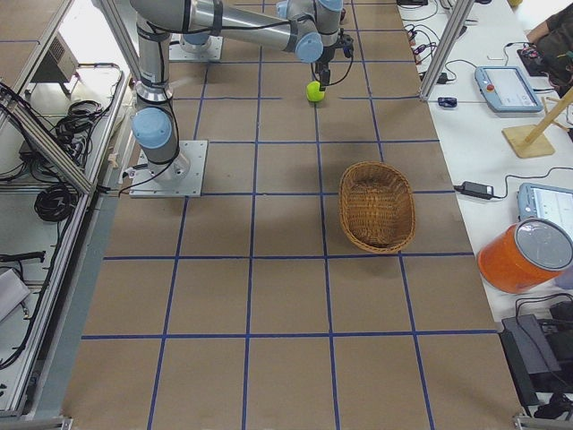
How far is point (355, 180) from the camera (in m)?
1.18
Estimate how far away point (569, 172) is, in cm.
131.0
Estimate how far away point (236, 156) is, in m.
1.26
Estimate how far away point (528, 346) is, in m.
0.92
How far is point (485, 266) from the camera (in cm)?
106.9
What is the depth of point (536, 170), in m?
1.32
